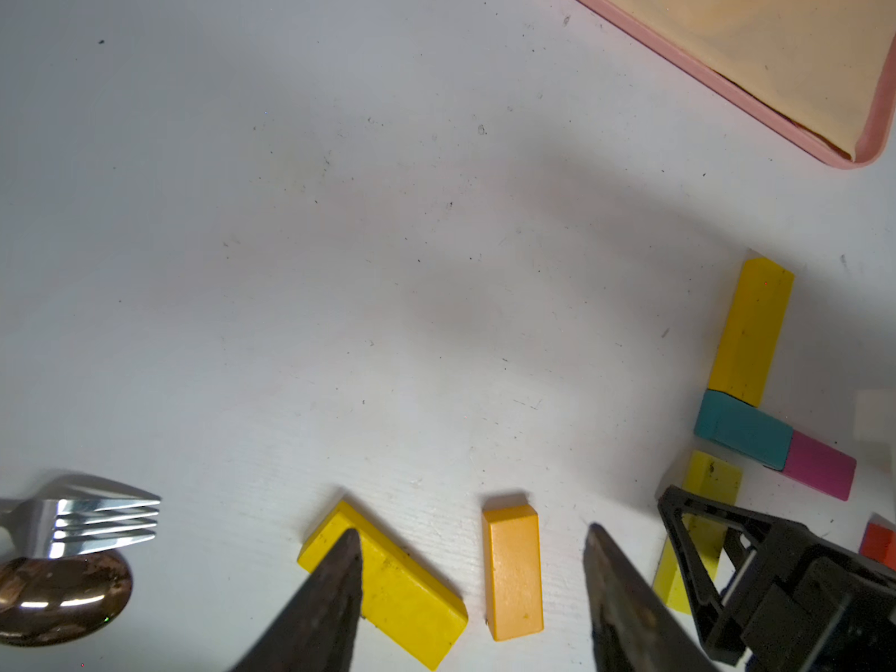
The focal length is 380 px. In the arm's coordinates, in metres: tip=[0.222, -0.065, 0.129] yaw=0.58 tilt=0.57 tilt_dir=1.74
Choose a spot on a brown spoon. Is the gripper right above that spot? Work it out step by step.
Brown spoon: pixel (51, 598)
Going straight down, the gripper lands at: (417, 437)
Error right in the picture ≈ -0.163 m
Error up in the picture ≈ -0.058 m
Picture right, in the arm's axes = (cos(yaw), sin(yaw)) = (cos(0.58), sin(0.58)) = (0.836, 0.548)
Picture up, in the arm's axes = (-sin(yaw), cos(yaw)) = (-0.548, 0.836)
Move = error right × picture right + error up × picture up = -0.163 × (0.836, 0.548) + (-0.058) × (-0.548, 0.836) = (-0.104, -0.138) m
Goal = tip + move = (0.222, -0.065) + (-0.104, -0.138) = (0.118, -0.203) m
Length of the move = √((-0.104)² + (-0.138)²) = 0.173 m
Lined up (within 0.02 m)? 0.173 ≥ 0.02, so no
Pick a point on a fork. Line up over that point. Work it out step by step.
Fork: pixel (96, 518)
Going straight down, the gripper lands at: (417, 437)
Error right in the picture ≈ -0.147 m
Error up in the picture ≈ -0.027 m
Picture right, in the arm's axes = (cos(yaw), sin(yaw)) = (cos(0.58), sin(0.58)) = (0.836, 0.548)
Picture up, in the arm's axes = (-sin(yaw), cos(yaw)) = (-0.548, 0.836)
Move = error right × picture right + error up × picture up = -0.147 × (0.836, 0.548) + (-0.027) × (-0.548, 0.836) = (-0.108, -0.103) m
Goal = tip + move = (0.222, -0.065) + (-0.108, -0.103) = (0.114, -0.168) m
Length of the move = √((-0.108)² + (-0.103)²) = 0.149 m
Lined up before moving (within 0.02 m)? 0.149 ≥ 0.02, so no
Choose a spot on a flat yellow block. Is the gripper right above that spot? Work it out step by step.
Flat yellow block: pixel (387, 588)
Going straight down, the gripper lands at: (417, 437)
Error right in the picture ≈ -0.016 m
Error up in the picture ≈ -0.066 m
Picture right, in the arm's axes = (cos(yaw), sin(yaw)) = (cos(0.58), sin(0.58)) = (0.836, 0.548)
Picture up, in the arm's axes = (-sin(yaw), cos(yaw)) = (-0.548, 0.836)
Move = error right × picture right + error up × picture up = -0.016 × (0.836, 0.548) + (-0.066) × (-0.548, 0.836) = (0.023, -0.064) m
Goal = tip + move = (0.222, -0.065) + (0.023, -0.064) = (0.245, -0.129) m
Length of the move = √(0.023² + (-0.064)²) = 0.068 m
Lined up (within 0.02 m)? 0.068 ≥ 0.02, so no
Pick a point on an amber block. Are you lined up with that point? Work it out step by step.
Amber block: pixel (513, 572)
Going straight down, the gripper lands at: (417, 437)
Error right in the picture ≈ 0.051 m
Error up in the picture ≈ -0.068 m
Picture right, in the arm's axes = (cos(yaw), sin(yaw)) = (cos(0.58), sin(0.58)) = (0.836, 0.548)
Picture up, in the arm's axes = (-sin(yaw), cos(yaw)) = (-0.548, 0.836)
Move = error right × picture right + error up × picture up = 0.051 × (0.836, 0.548) + (-0.068) × (-0.548, 0.836) = (0.080, -0.029) m
Goal = tip + move = (0.222, -0.065) + (0.080, -0.029) = (0.302, -0.094) m
Length of the move = √(0.080² + (-0.029)²) = 0.085 m
Lined up (within 0.02 m)? 0.085 ≥ 0.02, so no
